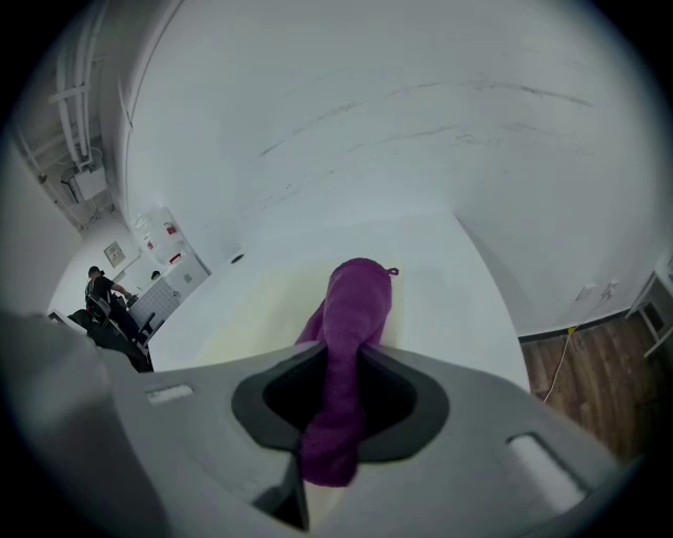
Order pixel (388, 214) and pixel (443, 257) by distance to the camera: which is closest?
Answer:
Pixel (443, 257)
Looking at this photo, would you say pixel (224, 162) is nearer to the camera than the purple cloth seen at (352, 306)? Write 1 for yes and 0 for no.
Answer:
0
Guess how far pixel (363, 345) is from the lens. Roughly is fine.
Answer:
99 mm
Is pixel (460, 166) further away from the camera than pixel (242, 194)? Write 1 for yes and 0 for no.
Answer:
0
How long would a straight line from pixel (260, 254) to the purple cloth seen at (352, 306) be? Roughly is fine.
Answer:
551 mm
